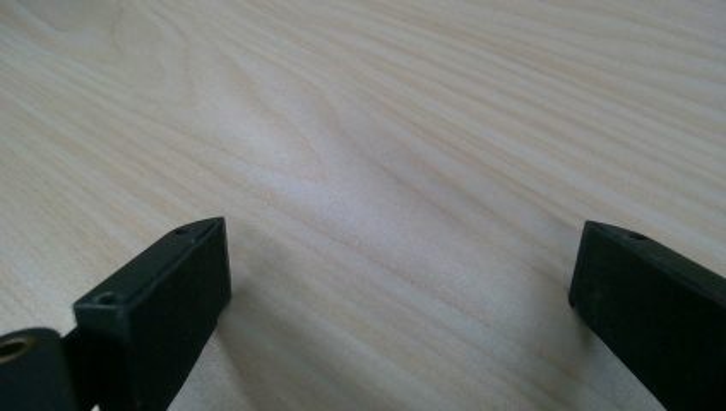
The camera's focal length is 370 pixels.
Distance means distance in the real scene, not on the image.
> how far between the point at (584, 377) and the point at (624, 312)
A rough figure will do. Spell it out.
one inch
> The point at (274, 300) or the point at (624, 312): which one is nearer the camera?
the point at (624, 312)
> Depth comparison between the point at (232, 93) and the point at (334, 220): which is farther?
the point at (232, 93)
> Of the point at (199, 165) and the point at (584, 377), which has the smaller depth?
the point at (584, 377)
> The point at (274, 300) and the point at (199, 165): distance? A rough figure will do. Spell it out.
two inches
